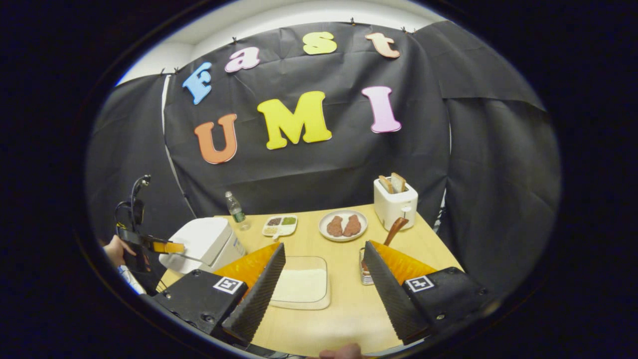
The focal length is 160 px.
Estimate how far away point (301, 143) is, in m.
0.82
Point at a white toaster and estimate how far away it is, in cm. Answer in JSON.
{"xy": [395, 206], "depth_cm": 49.6}
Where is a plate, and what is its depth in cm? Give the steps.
Location: (344, 213)
Opposite edges: (318, 225), (367, 225)
Apparent span = 367 − 318 = 49 px
True span ≈ 20.0 cm
Depth = focal length × true span ÷ apparent span = 160 × 20.0 ÷ 49 = 65.3 cm
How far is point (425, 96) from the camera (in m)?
0.68
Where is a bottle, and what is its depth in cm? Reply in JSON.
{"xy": [233, 205], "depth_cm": 63.7}
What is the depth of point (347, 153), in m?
0.83
